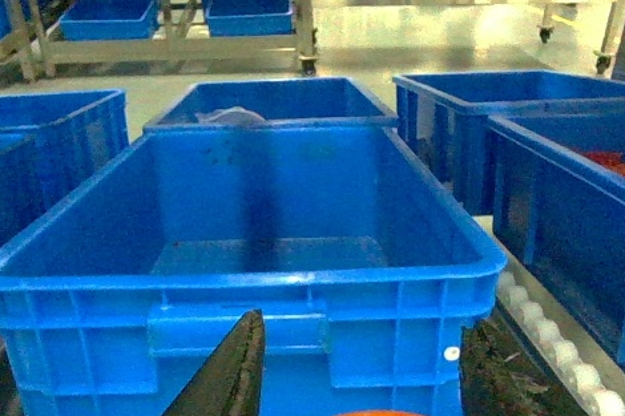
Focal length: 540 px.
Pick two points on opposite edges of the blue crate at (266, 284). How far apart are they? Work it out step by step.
Actual span ≈ 30.8 cm
Endpoints: (0, 332), (494, 244)
Span in pixels = √((494 - 0)² + (332 - 244)²) = 502 px
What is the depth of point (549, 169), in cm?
57.7
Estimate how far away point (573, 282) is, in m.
0.55
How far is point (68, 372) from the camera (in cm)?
32.9
